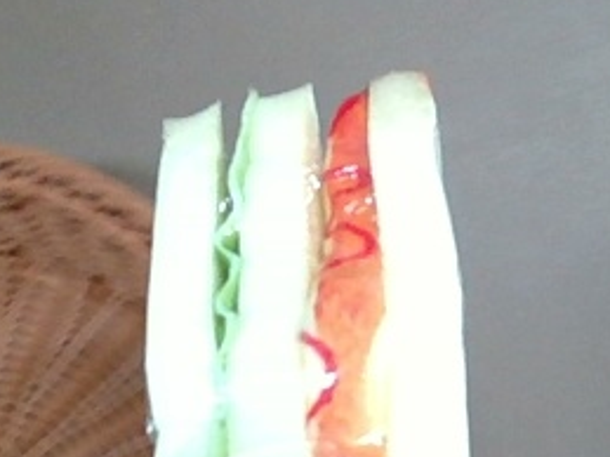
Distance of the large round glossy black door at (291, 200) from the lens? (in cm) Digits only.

not in view

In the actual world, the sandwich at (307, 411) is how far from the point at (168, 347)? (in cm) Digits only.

2.2

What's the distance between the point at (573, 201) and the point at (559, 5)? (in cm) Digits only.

7.8

